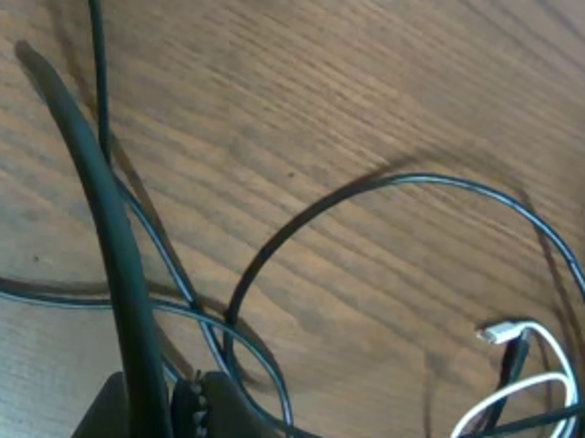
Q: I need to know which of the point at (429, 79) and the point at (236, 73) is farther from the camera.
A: The point at (429, 79)
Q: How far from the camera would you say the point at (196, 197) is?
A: 31.2 cm
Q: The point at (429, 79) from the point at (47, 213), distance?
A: 21.5 cm
